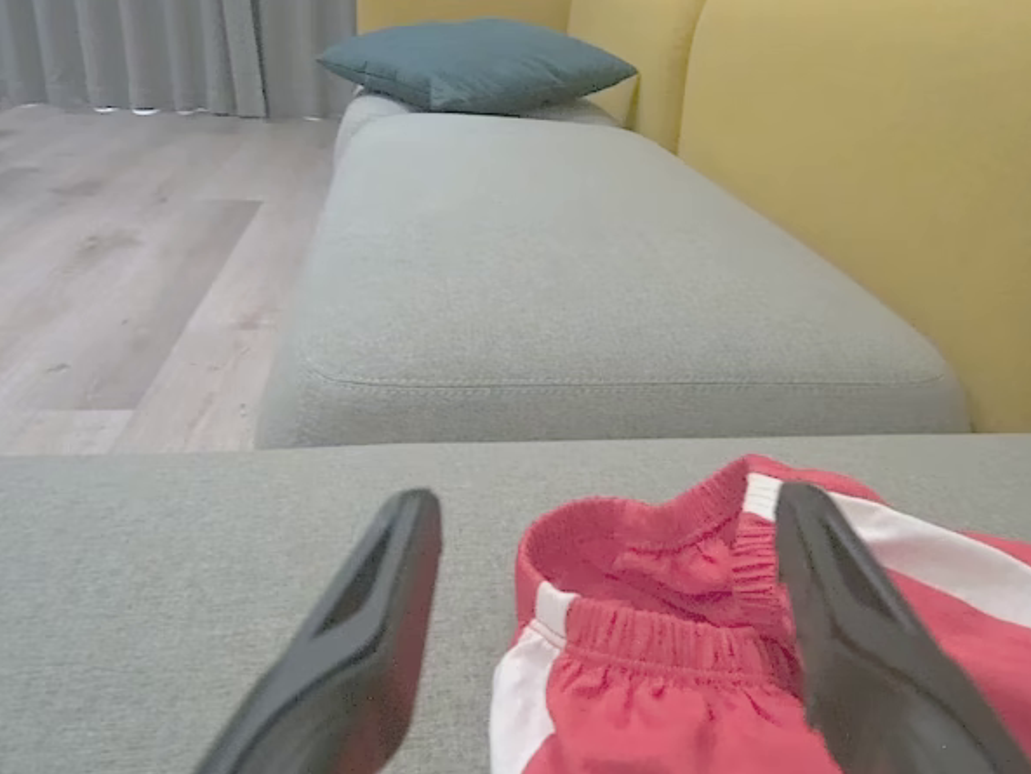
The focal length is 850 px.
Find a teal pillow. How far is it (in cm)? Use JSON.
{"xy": [482, 65], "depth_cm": 158.1}
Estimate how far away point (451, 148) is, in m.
1.156
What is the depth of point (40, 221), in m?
1.916
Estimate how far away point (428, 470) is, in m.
0.411
